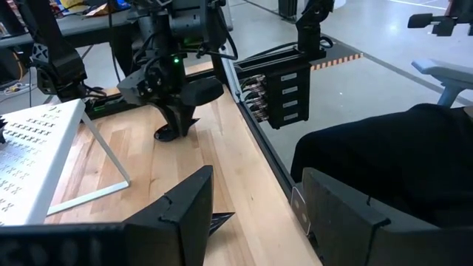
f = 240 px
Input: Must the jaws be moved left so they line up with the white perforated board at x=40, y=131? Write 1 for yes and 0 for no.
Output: 1
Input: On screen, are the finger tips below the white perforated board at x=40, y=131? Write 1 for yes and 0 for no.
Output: 1
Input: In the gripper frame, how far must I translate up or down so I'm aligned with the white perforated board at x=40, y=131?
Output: Down 2.5 centimetres
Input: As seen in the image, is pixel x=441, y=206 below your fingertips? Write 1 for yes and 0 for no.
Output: 1
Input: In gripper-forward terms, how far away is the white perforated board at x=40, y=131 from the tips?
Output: Approx. 13.5 centimetres
